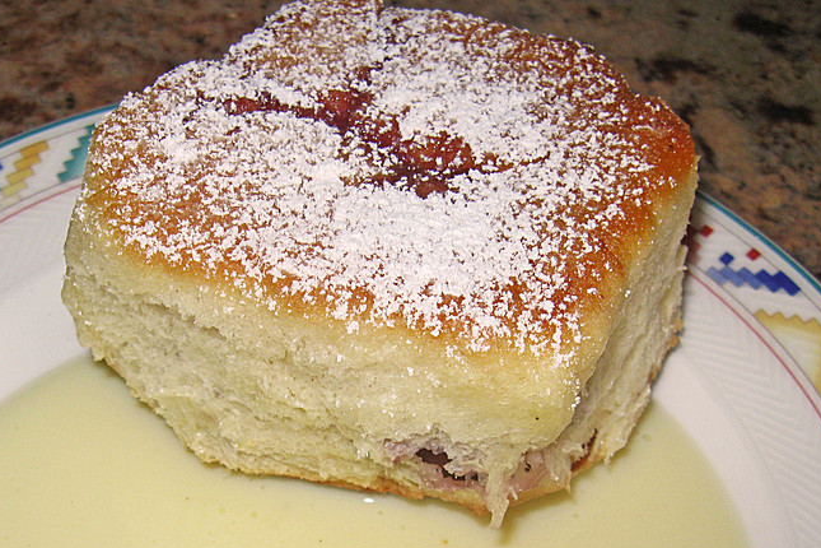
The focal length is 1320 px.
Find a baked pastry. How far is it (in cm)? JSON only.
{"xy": [390, 251], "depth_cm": 20.5}
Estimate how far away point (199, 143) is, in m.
0.221
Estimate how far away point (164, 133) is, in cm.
22.3
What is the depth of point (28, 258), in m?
0.252
